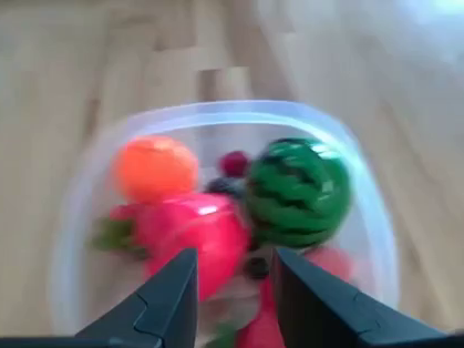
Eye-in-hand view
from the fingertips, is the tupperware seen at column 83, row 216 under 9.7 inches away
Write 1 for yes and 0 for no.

1

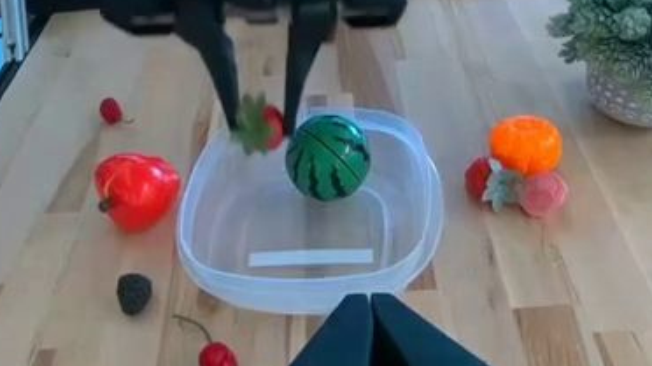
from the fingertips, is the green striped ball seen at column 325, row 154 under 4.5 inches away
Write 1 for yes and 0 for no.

0

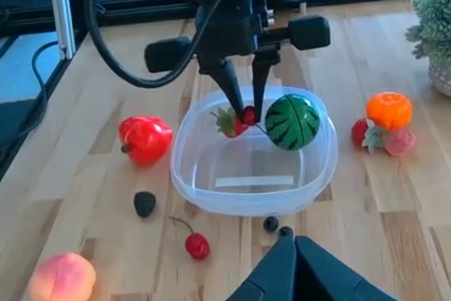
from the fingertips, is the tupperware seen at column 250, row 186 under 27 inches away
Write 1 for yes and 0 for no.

1

